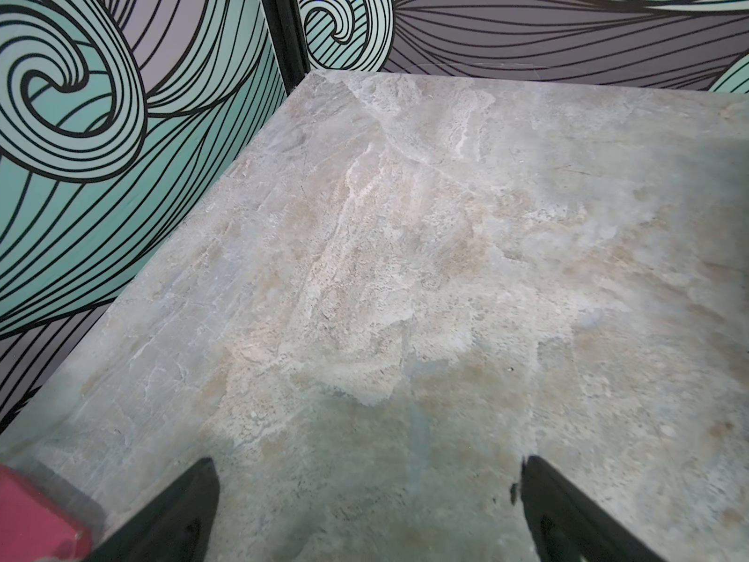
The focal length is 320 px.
> how far do I still have to push forward to be even with the red block located at (13, 516)
Answer in centimeters.
2.2
> What is the two-direction offset between the gripper axis and the red block located at (13, 516), in centimeters?
15.5 left, 5.7 down
